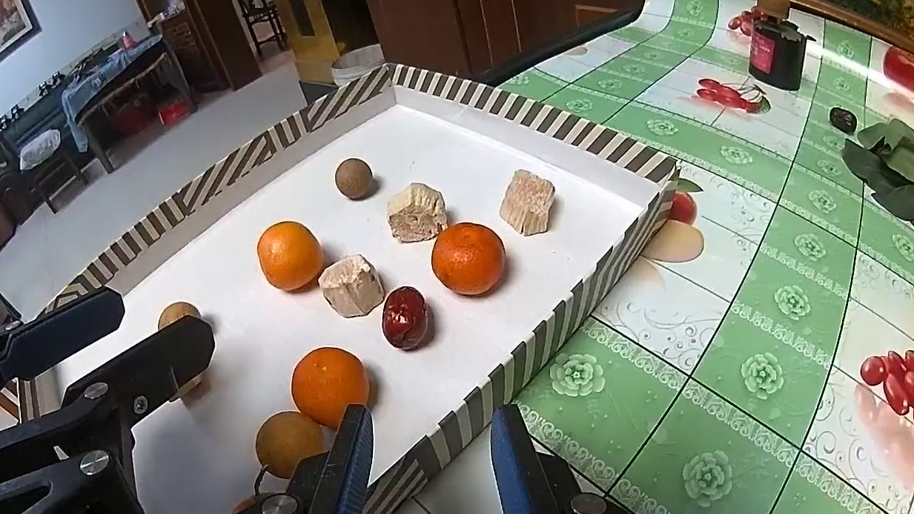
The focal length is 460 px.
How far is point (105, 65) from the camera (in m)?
2.54
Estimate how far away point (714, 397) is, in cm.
15.2
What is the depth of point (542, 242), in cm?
22.0
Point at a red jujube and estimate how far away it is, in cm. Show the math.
Location: (406, 319)
Endpoints: (405, 286), (405, 349)
Size in the image = 349 − 286 = 63 px
Physical size ≈ 2.6 cm
Depth = focal length × physical size ÷ size in the image = 460 × 2.6 ÷ 63 = 19.0 cm
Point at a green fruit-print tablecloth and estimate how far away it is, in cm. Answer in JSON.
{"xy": [790, 371], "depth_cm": 14.7}
